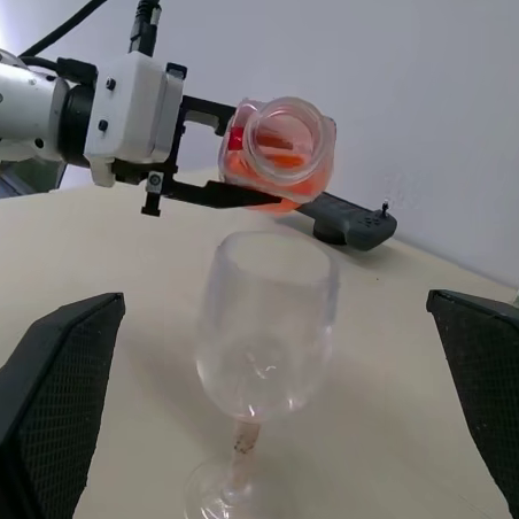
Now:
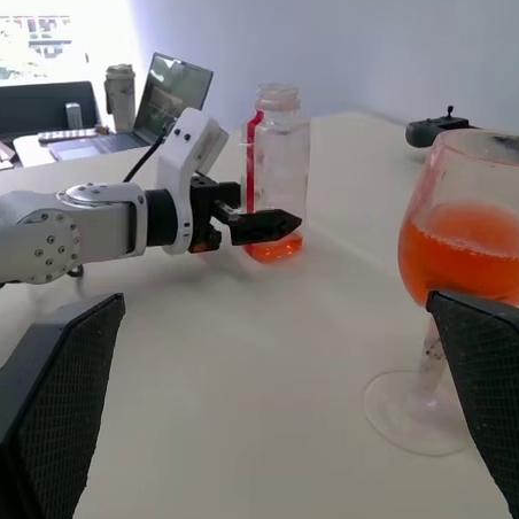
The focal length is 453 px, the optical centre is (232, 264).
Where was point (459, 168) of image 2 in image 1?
[235, 285]
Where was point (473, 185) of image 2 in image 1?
[248, 302]
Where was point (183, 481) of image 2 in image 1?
out of view
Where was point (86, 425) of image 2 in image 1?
on the gripper
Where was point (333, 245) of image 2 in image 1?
[179, 315]
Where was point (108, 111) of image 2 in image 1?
out of view
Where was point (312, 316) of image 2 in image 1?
[144, 398]
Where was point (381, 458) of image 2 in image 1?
out of view
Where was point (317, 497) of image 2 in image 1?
out of view
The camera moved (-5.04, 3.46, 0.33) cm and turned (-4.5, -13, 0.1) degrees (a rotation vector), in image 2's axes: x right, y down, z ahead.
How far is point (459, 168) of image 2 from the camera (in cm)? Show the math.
Same point in image 1: (235, 285)
Lens distortion: small
Corrected for the turn = (235, 285) rotated by (4.5, 13, -0.1) degrees = (340, 249)
Parallax in x = 340 − 459 = -119 px
Pixels from centre = 340 − 232 = 108 px
Depth = (focal length × move right − pixels from centre × move ahead) / parallax = (453 × (-5.04) − 108 × 0.33) / (-119) = (-2283.12 − 35.64) / (-119) = -2318.76 / (-119) = 19.5 cm
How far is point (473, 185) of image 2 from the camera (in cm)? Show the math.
Same point in image 1: (248, 302)
Lens distortion: small
Corrected for the turn = (248, 302) rotated by (4.5, 13, -0.1) degrees = (353, 267)
Parallax in x = 353 − 473 = -120 px
Pixels from centre = 353 − 232 = 121 px
Depth = (focal length × move right − pixels from centre × move ahead) / parallax = (453 × (-5.04) − 121 × 0.33) / (-120) = (-2283.12 − 39.93) / (-120) = -2323.05 / (-120) = 19.4 cm
